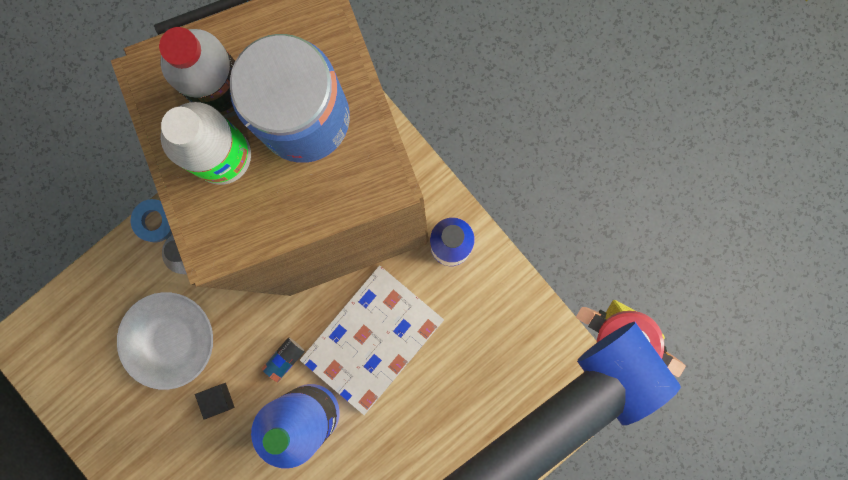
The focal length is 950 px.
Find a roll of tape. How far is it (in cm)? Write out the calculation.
Pixel: (140, 221)
Edge pixels: (142, 202), (155, 241)
Size in the image = sqrt((155 - 142)**2 + (241 - 202)**2) = 41 px
Physical size ~ 6.3 cm
Depth = focal length * physical size / size in the image = 950 * 6.3 / 41 = 146.0 cm
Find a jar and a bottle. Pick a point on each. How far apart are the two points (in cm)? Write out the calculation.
Jar: at (290, 97), depth ~ 75.0 cm
Bottle: at (295, 425), depth ~ 115.7 cm
Gap across the image ~ 34.4 cm
Depth gap = 115.7 - 75.0 = 40.7 cm
Distance = sqrt(gap across the image**2 + depth gap**2) = sqrt(34.4**2 + 40.7**2) = 53.3 cm
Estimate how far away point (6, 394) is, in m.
1.530
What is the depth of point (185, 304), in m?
1.419
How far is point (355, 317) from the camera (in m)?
1.421
